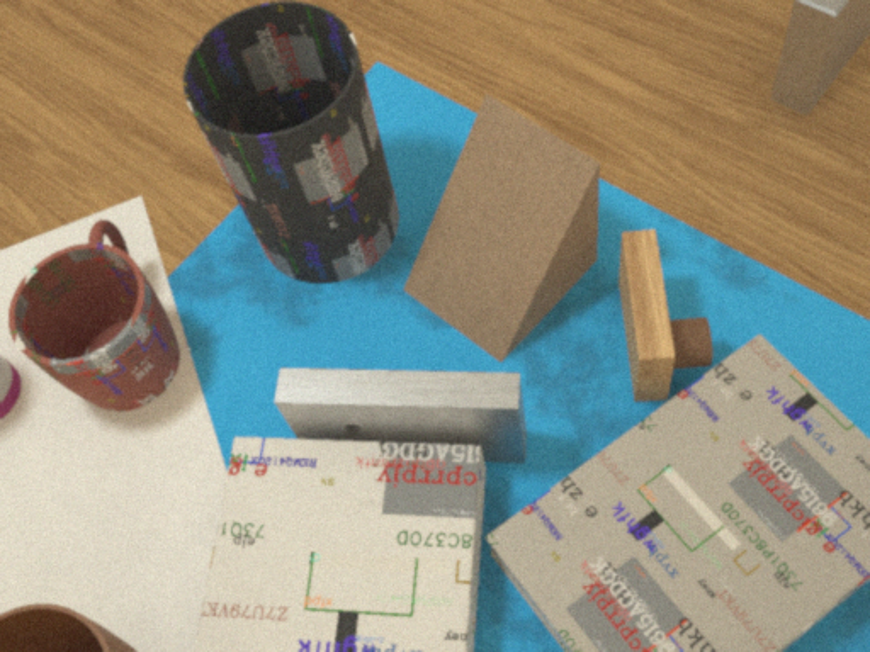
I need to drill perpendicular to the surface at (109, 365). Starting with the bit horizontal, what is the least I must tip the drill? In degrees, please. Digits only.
2
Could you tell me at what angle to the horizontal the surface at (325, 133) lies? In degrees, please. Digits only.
90
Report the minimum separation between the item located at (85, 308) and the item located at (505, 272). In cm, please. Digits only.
17
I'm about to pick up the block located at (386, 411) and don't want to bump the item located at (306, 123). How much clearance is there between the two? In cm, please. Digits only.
11
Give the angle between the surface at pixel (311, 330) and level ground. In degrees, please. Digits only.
0
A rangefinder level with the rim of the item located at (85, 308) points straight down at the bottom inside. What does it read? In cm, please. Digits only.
9
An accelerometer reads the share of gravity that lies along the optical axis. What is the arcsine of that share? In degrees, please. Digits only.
61
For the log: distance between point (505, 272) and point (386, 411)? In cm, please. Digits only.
14
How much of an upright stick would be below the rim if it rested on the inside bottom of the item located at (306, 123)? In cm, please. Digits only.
17
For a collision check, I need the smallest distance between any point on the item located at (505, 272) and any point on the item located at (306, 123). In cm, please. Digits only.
3
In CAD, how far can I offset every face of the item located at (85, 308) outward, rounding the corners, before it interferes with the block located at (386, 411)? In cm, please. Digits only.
10
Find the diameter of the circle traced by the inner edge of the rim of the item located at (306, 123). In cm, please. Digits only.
11
